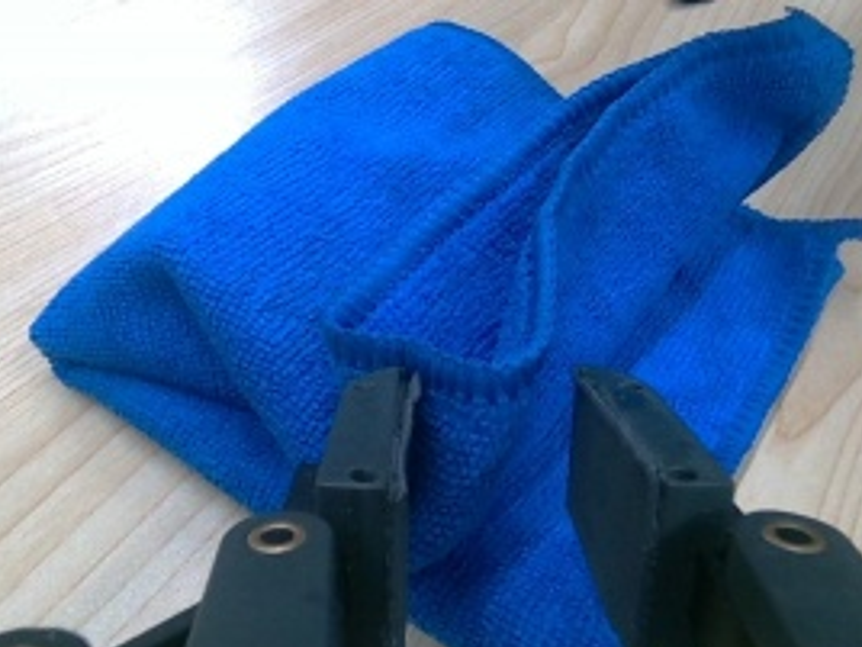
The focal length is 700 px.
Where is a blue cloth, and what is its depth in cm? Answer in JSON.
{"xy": [461, 226], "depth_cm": 13.3}
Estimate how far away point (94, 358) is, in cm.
15.3
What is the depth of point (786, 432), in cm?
16.2
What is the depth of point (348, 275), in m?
0.146
